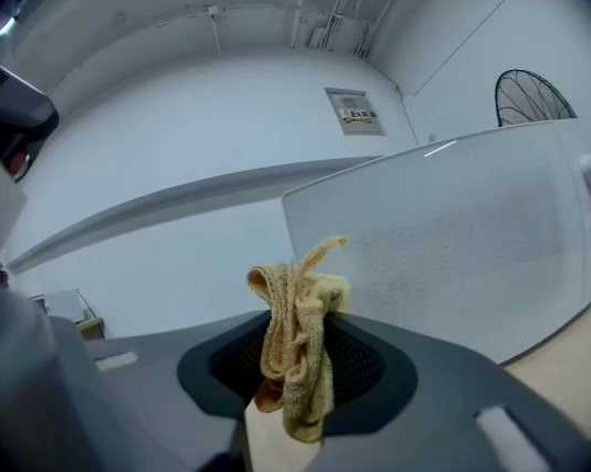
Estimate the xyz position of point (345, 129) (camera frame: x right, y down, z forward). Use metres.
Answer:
(0.394, -0.840, 1.136)

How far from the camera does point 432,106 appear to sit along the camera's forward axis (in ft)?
3.254

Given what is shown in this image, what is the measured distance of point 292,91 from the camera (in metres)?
1.080

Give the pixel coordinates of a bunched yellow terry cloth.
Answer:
(295, 341)

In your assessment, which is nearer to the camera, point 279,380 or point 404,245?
point 279,380

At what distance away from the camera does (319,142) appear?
3.452 ft

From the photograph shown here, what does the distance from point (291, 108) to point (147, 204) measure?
1.257 m

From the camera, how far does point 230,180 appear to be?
3.338ft

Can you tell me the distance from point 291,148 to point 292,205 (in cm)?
101.1

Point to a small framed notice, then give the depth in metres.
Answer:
(351,111), 1.185 metres

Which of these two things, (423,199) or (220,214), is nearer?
(423,199)

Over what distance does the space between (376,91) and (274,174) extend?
142.6 centimetres

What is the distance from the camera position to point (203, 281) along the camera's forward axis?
3.231 feet

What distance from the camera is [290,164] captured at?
1014 mm

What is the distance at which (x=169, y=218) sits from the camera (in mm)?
990

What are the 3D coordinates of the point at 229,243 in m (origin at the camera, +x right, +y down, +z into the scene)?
(-0.427, 0.051, 1.038)

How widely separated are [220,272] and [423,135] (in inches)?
80.76

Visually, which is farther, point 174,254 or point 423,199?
point 174,254

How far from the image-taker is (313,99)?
1.099 m
